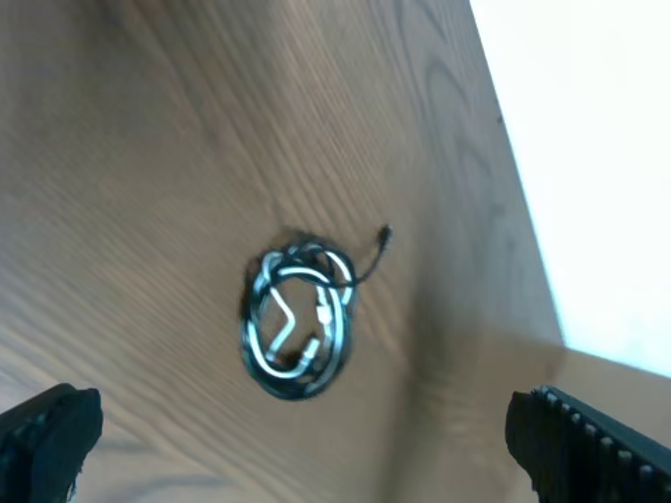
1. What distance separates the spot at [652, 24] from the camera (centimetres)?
44.2cm
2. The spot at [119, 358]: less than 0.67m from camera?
yes
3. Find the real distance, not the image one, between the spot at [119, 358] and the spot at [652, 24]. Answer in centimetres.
54.1cm
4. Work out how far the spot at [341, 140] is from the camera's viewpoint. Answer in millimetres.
391mm
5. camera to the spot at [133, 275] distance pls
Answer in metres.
0.275m
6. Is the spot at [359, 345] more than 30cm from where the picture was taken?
yes
